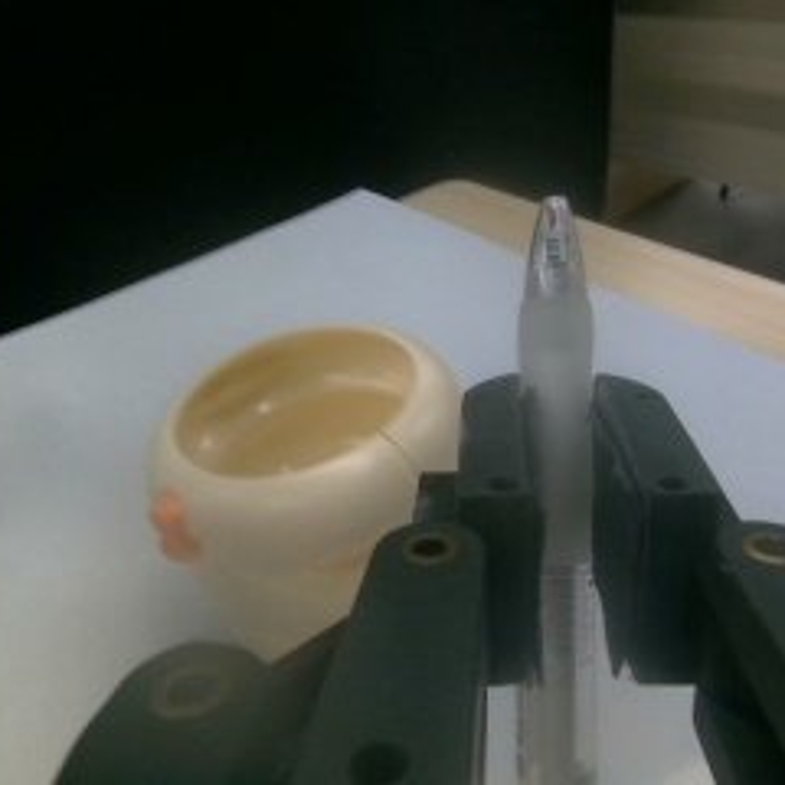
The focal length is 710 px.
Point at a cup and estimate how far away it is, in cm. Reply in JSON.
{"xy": [302, 433], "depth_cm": 28.0}
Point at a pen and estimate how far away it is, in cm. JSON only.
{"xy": [574, 668], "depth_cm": 8.9}
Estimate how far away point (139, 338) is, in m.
0.474
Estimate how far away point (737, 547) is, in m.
0.069
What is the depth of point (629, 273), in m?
0.504
